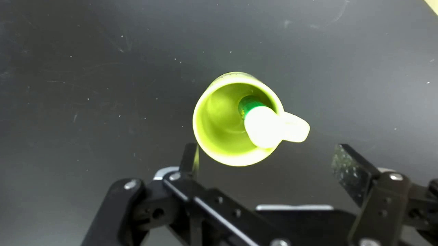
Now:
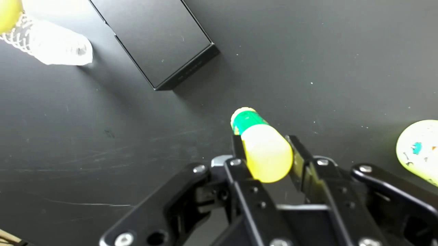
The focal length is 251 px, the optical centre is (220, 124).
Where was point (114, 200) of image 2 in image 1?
out of view
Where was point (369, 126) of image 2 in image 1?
[183, 62]
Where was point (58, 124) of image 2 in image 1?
out of view
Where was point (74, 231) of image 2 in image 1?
out of view
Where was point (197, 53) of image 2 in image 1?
out of view
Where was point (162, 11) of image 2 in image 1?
out of view
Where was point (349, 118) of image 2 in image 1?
[162, 45]
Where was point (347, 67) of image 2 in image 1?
out of view
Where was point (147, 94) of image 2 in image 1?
out of view
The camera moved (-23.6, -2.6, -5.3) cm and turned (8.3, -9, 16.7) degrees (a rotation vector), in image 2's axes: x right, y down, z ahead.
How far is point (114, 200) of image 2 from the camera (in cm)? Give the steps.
Match in image 1: out of view, so can't triangulate
Estimated depth ≈ 45.8 cm
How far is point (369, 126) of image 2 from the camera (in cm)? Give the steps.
Match in image 1: (183, 62)
Lens distortion: small
With the camera's turn undone = (183, 62) rotated by (-8.3, 9, -16.7) degrees = (212, 107)
Disparity in x = 212 - 369 = -157 px
Pixels from centre = 212 - 220 = -8 px
Depth = (focal length * move right - pixels from centre * move ahead) / disparity = (251 * (-23.6) - (-8) * (-5.3)) / (-157) = (-5923.6 - 42.4) / (-157) = -5966 / (-157) = 38.0 cm
